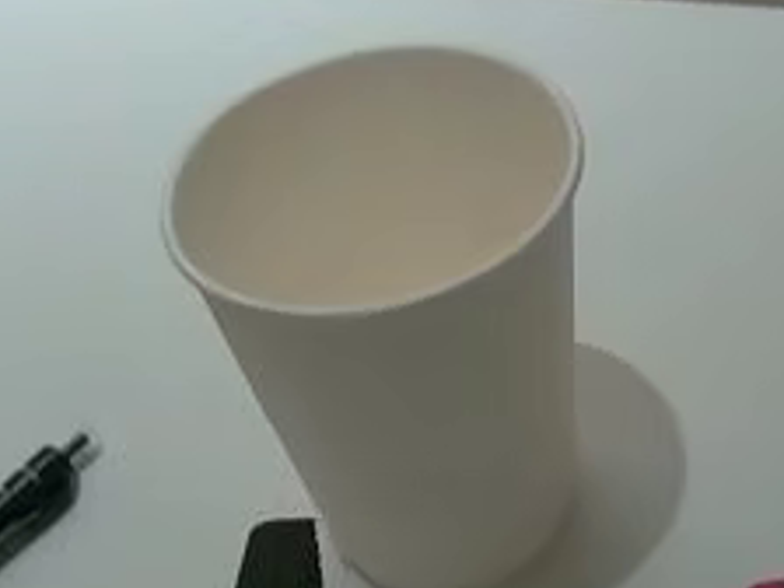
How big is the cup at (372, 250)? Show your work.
Physical size ≈ 12.4 cm
Edges: (366, 571), (377, 50)
Apparent size = √((377 - 366)² + (571 - 50)²) = 521 px
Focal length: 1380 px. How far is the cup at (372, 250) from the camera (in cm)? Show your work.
Distance = focal length · physical size / apparent size = 1380 · 12.4 / 521 = 32.8 cm
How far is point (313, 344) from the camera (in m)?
0.262
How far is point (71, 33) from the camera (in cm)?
55.9
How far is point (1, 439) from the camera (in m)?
0.394
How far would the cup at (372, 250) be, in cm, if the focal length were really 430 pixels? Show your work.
Distance = focal length · physical size / apparent size = 430 · 12.4 / 521 = 10.2 cm
